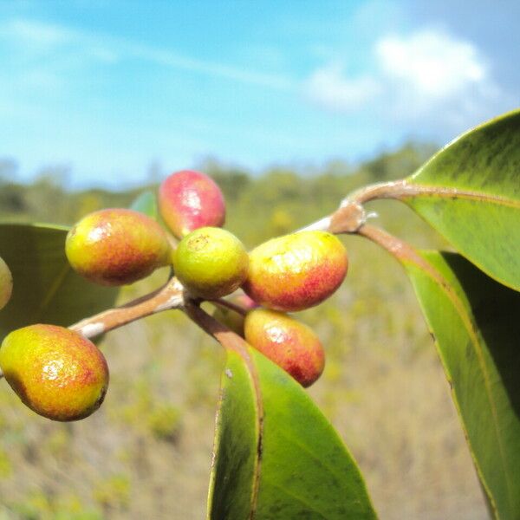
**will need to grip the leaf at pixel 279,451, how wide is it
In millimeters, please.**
About 26 millimeters

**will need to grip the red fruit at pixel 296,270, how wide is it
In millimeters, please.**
About 11 millimeters

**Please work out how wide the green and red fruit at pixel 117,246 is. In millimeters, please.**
About 11 millimeters

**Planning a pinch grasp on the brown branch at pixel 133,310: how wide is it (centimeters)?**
About 0.3 centimeters

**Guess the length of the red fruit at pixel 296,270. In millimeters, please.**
About 16 millimeters

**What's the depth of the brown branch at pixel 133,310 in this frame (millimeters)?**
About 148 millimeters

